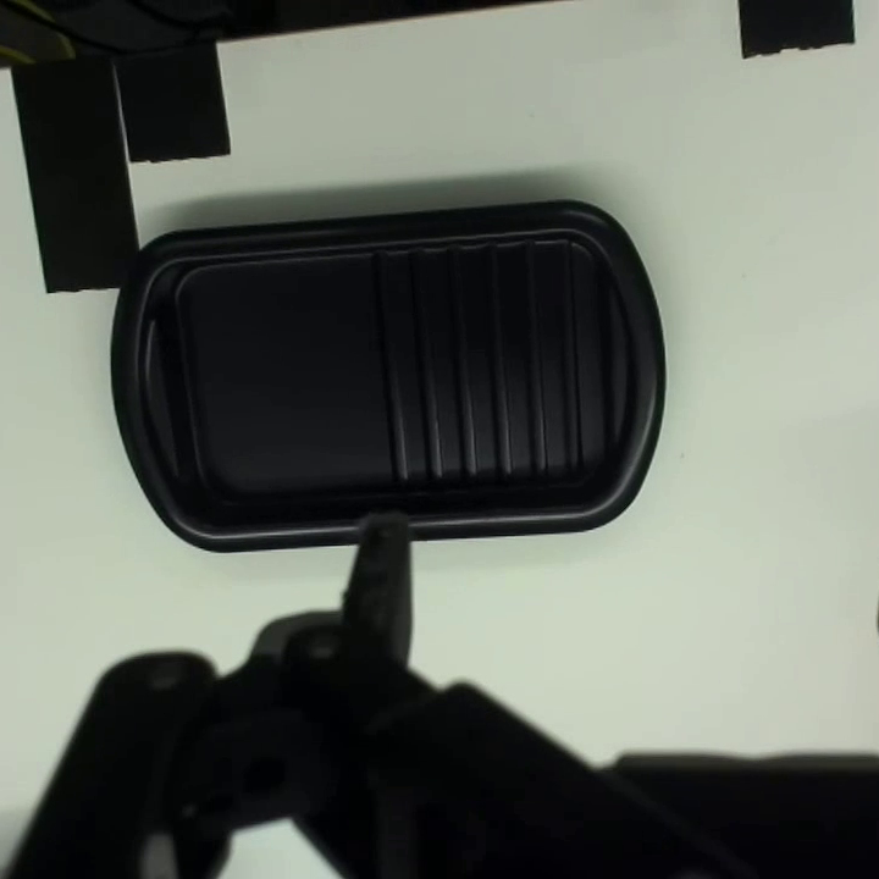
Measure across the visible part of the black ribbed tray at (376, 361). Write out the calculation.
True size ≈ 25.7 cm
Opposite edges: (115, 401), (663, 358)
Apparent size = √((663 − 115)² + (401 − 358)²) = 550 px
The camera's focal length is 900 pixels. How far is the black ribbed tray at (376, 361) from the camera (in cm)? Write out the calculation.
Distance = focal length × true size / apparent size = 900 × 25.7 / 550 = 42.1 cm
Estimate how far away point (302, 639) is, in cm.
11.6
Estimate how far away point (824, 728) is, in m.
0.467
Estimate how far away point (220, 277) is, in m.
0.434
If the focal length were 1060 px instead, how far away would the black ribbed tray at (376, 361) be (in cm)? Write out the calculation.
Distance = focal length × true size / apparent size = 1060 × 25.7 / 550 = 49.5 cm
